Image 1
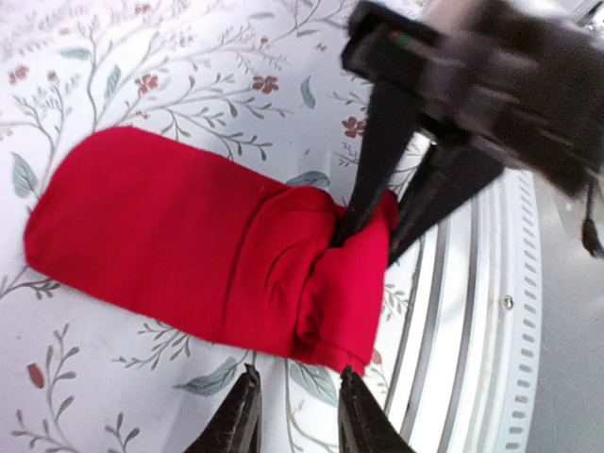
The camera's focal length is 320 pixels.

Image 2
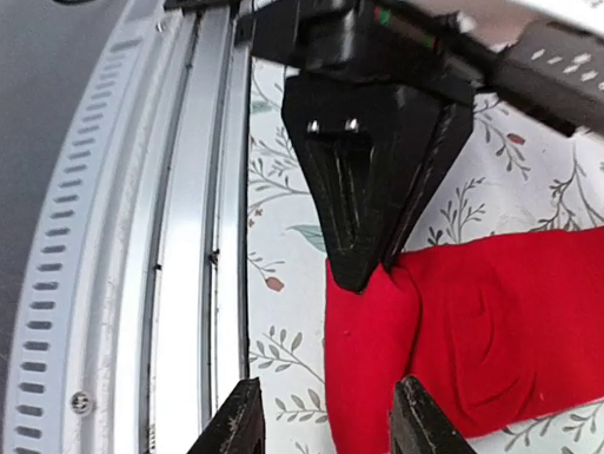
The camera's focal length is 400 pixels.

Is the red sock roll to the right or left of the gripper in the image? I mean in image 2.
right
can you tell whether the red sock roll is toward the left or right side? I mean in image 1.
left
